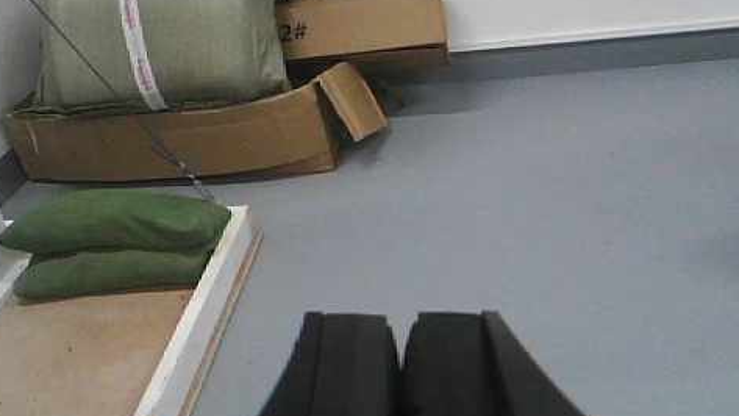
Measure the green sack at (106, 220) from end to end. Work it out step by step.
Physical size ≈ 46.3 cm
Edges: (11, 223), (228, 217)
Size in the image = √((228 − 11)² + (223 − 217)²) = 217 px
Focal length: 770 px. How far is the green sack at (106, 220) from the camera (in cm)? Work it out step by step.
Depth = focal length × physical size / size in the image = 770 × 46.3 / 217 = 164.3 cm
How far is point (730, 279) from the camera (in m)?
1.524
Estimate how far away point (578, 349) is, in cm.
140.1
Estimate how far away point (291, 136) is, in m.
2.034
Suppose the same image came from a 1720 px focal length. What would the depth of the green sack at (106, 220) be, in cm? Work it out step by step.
Depth = focal length × physical size / size in the image = 1720 × 46.3 / 217 = 367.0 cm
